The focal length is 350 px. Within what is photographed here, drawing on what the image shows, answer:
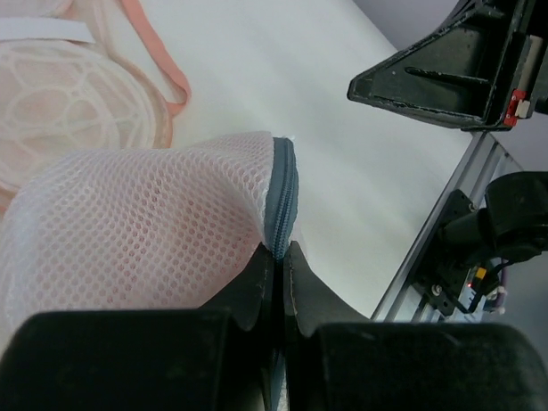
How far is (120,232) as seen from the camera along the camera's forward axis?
5.90 inches

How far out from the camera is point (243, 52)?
439 millimetres

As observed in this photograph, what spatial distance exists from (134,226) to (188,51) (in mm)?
313

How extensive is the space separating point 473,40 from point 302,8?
1.300 feet

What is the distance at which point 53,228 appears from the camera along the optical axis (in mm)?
147

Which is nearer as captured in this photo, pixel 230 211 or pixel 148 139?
pixel 230 211

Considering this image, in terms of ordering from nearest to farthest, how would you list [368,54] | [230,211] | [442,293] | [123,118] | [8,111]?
[230,211]
[8,111]
[123,118]
[442,293]
[368,54]

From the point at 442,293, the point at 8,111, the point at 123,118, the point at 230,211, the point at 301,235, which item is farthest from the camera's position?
the point at 442,293

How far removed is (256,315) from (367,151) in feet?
1.43

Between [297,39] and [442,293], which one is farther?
[297,39]

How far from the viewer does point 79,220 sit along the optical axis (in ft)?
0.49

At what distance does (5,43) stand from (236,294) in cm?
32.4

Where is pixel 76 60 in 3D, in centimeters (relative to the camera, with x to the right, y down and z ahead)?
(-17.9, -13.1, 31.3)

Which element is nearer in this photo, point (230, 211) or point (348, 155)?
point (230, 211)

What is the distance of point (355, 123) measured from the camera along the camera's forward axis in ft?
1.60

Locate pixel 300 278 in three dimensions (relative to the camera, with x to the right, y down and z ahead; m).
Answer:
(0.008, 0.021, 0.100)

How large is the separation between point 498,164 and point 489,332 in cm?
72.1

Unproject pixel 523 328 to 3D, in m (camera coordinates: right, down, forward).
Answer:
(0.349, 0.172, 0.479)

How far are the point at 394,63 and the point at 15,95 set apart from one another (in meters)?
0.29

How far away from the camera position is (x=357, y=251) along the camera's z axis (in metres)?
0.40

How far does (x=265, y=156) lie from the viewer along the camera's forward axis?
0.470 ft

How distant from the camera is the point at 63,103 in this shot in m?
0.30

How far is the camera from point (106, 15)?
0.36 meters
